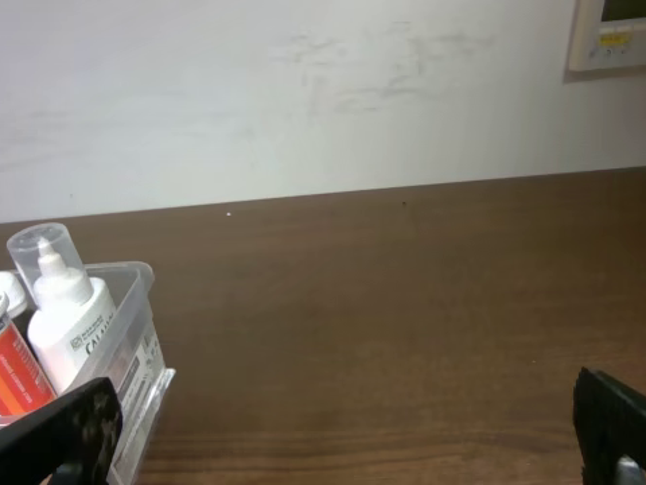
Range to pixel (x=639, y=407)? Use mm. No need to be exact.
70 mm
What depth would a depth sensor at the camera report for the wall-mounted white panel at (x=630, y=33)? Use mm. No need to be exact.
519 mm
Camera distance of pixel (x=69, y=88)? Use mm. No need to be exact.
550 mm
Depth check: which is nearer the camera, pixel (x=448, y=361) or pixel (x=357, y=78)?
pixel (x=448, y=361)
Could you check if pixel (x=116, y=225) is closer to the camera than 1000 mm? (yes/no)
yes
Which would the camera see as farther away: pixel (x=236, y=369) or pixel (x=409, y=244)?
pixel (x=409, y=244)
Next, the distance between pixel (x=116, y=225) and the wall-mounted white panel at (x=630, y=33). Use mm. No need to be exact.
694 mm
